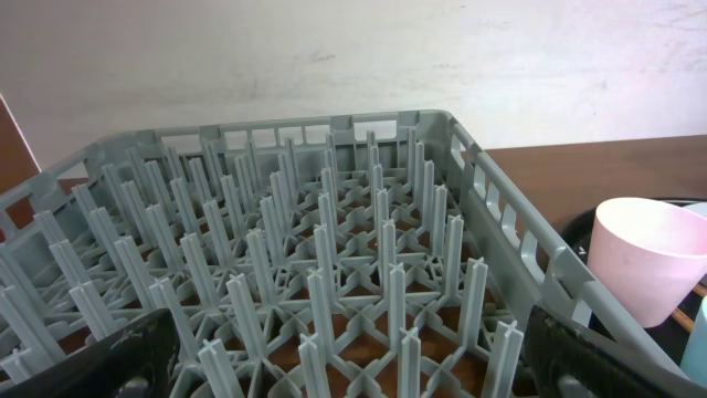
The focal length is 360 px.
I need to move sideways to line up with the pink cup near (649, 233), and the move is 24.4cm to the right.
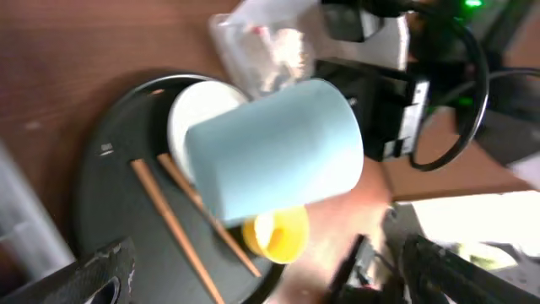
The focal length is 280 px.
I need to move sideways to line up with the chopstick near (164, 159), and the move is 14.0cm to the left.
